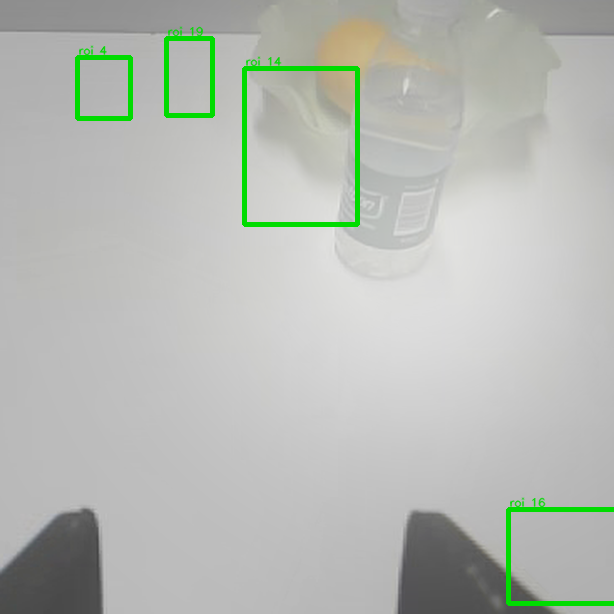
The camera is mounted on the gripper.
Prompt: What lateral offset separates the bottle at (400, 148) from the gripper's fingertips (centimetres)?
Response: right: 8.4 centimeters

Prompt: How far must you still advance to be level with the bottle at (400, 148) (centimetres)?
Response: roughly 34.2 centimeters

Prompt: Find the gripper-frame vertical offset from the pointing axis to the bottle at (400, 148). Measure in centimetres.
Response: up: 2.0 centimeters

